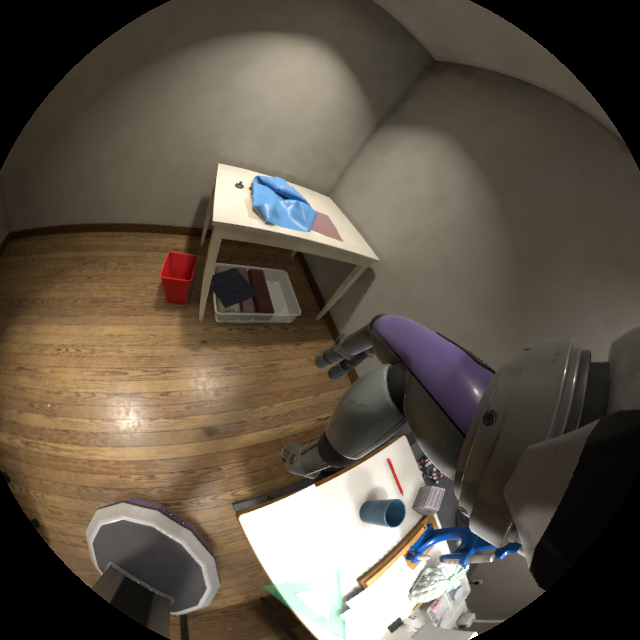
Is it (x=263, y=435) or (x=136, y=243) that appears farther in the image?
(x=136, y=243)

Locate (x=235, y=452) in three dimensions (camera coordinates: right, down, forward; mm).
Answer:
(-445, 698, 910)

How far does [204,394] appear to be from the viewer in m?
1.011

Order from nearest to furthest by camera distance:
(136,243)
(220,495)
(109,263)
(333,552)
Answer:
1. (333,552)
2. (220,495)
3. (109,263)
4. (136,243)

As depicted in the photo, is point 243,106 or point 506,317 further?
point 243,106

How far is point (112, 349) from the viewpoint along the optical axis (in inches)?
31.59

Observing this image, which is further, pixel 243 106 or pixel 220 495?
pixel 243 106

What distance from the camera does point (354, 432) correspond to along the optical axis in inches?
3.08

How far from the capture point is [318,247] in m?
1.105

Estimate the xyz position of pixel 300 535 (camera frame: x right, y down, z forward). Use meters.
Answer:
(-0.040, 0.445, 0.276)

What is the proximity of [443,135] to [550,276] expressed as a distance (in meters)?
1.111

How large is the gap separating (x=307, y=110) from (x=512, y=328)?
6.406ft

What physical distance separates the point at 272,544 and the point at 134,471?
901 millimetres

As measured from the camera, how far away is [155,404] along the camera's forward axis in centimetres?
81.9

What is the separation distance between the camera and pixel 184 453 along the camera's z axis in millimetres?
763

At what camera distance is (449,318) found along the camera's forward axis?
1020mm

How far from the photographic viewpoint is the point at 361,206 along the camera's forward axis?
152.5 centimetres

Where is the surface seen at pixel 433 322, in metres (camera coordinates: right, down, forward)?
(0.649, 0.014, 1.100)

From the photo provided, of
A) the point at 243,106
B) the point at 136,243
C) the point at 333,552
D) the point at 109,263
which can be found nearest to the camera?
the point at 333,552

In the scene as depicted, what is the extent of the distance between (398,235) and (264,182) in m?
0.929

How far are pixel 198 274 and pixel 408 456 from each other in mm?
1719

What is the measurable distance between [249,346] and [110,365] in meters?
0.922

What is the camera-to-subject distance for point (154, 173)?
3.290ft
